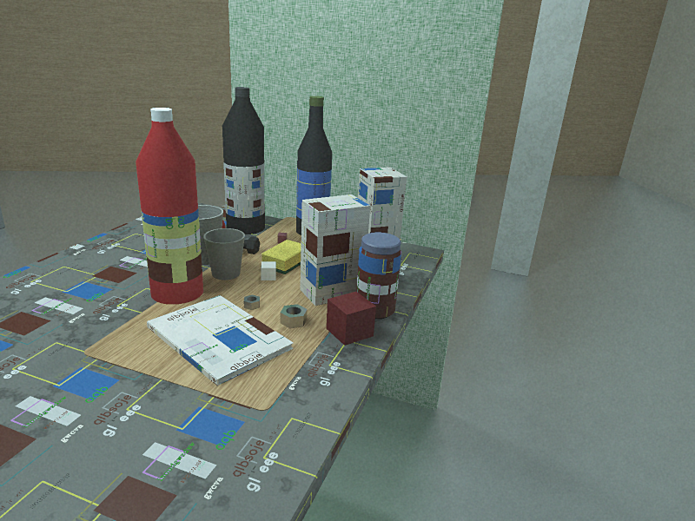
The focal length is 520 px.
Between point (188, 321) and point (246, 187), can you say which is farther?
point (246, 187)

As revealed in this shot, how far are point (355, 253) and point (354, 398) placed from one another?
0.284 m

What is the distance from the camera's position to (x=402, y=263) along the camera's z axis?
1.077 m

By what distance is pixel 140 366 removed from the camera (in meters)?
0.715

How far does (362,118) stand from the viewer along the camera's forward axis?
4.564 feet

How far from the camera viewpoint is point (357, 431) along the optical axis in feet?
5.113

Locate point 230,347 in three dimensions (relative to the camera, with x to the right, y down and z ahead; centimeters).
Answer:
(-16.8, 12.6, 74.9)

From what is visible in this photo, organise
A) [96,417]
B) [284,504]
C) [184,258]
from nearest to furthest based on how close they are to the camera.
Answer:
1. [284,504]
2. [96,417]
3. [184,258]

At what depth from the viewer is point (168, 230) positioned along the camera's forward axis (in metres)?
0.815

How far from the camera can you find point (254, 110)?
3.590 ft

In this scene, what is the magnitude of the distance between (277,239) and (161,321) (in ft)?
1.249

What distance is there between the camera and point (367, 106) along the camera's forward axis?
4.510 feet

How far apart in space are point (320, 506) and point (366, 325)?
2.413 feet

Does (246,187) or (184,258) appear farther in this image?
(246,187)

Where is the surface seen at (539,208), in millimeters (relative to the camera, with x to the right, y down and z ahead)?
(915, -246, 2473)

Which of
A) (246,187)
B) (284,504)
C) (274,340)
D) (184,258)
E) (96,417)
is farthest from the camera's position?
(246,187)

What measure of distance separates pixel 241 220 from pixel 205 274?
216 millimetres

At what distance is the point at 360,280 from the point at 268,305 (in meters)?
0.168

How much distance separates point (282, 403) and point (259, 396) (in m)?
0.033

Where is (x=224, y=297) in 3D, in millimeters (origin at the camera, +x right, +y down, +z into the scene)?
(-213, 64, 902)

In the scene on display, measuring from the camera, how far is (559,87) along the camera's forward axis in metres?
2.254

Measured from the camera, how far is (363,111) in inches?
54.46
